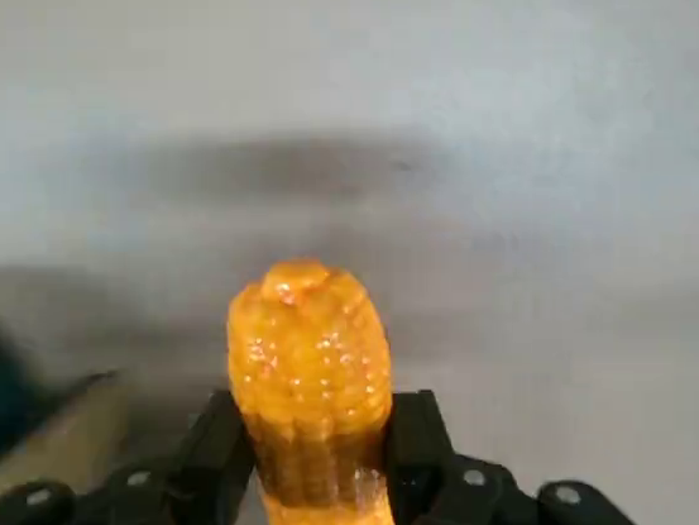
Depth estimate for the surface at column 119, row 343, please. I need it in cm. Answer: 26.9 cm.
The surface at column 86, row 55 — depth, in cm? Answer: 23.4 cm.
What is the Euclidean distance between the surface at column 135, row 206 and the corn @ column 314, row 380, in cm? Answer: 17.9 cm.
